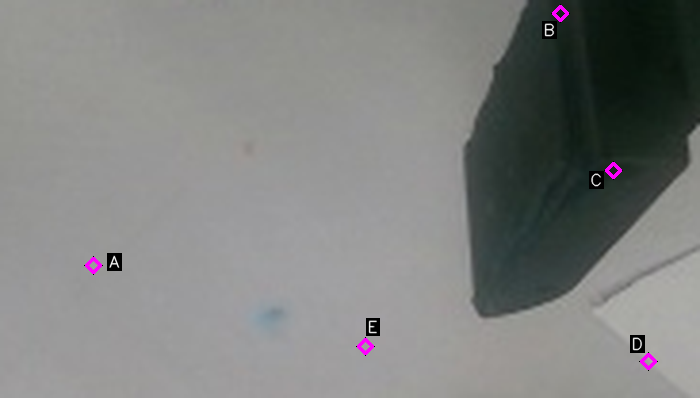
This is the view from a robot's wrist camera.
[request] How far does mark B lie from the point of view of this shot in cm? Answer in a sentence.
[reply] The picture puts mark B at a depth of 7 cm.
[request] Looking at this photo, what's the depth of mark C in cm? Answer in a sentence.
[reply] Measured from the camera, mark C is 7 cm away.
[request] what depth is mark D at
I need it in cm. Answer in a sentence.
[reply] The depth of mark D is 22 cm.
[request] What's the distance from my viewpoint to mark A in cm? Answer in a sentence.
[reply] Along the camera's viewing axis, mark A is 25 cm out.
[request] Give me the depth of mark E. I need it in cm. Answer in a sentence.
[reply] Along the camera's viewing axis, mark E is 24 cm out.
